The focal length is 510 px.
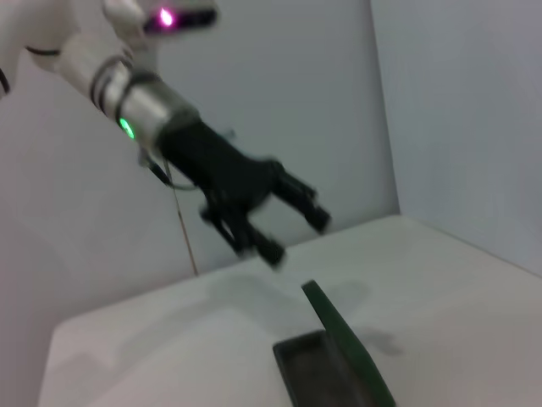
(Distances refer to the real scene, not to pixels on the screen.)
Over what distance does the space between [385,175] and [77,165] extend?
502mm

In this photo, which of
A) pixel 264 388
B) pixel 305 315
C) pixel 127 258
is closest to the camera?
pixel 264 388

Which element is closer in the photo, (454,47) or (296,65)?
(454,47)

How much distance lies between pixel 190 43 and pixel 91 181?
0.247m

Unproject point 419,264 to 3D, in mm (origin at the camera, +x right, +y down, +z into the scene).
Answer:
(198, 84, 714)

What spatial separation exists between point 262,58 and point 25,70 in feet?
1.083

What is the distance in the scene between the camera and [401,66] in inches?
30.16

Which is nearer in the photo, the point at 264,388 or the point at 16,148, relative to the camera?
the point at 264,388

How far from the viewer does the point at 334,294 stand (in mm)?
672

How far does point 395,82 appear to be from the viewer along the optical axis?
31.39 inches

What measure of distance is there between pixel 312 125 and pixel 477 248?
0.311 metres

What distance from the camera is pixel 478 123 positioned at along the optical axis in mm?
640

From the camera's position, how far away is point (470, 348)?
520 mm

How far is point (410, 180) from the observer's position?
0.842 m

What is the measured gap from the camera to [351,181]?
87.8 centimetres

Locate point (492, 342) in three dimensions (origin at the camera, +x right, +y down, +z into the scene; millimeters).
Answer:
(218, 139, 522)

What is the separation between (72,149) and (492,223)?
0.584 metres

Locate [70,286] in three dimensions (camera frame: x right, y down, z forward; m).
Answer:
(-0.309, 0.122, 0.776)

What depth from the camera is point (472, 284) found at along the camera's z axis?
0.637 m

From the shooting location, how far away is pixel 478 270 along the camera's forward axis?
0.670m

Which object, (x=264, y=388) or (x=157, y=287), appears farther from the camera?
(x=157, y=287)

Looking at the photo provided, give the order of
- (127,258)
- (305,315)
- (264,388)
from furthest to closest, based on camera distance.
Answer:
(127,258) > (305,315) > (264,388)

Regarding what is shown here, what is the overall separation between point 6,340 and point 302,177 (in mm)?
512
